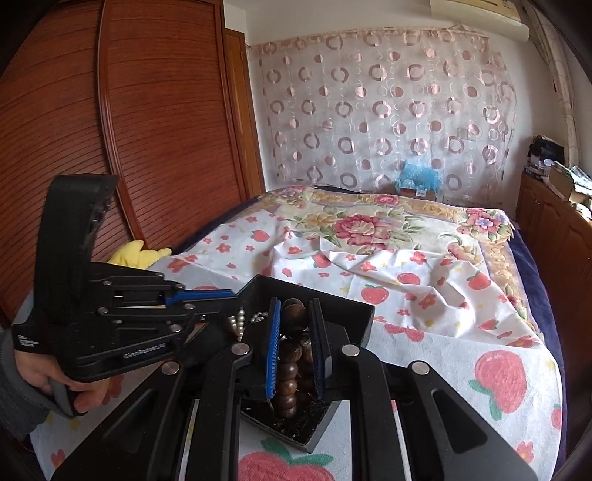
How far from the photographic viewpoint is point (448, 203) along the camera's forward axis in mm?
1541

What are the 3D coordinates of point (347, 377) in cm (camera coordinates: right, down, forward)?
(1.8, 4.5, 6.9)

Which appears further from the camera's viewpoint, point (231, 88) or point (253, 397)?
point (231, 88)

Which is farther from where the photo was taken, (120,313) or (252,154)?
(252,154)

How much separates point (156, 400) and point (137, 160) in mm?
963

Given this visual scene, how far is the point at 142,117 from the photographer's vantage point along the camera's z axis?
25.74 inches

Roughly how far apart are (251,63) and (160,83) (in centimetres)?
149.1

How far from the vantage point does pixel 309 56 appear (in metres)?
1.44

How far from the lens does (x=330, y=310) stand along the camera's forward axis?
0.20 meters

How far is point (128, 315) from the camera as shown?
0.336ft

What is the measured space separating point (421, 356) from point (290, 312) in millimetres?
162

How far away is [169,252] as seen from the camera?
2.666ft

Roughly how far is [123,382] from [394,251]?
84.1 cm

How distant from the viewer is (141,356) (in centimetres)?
8.8

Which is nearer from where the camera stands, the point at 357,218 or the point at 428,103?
the point at 357,218

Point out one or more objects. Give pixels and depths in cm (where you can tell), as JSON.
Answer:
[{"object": "wooden wardrobe doors", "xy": [110, 129]}, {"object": "strawberry-print sheet", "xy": [425, 296], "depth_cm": 53.1}, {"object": "circle-patterned curtain", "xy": [370, 110], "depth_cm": 152.2}]

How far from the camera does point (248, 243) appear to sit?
2.945ft

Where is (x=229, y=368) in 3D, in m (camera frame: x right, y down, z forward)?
(-0.022, 0.040, 0.067)
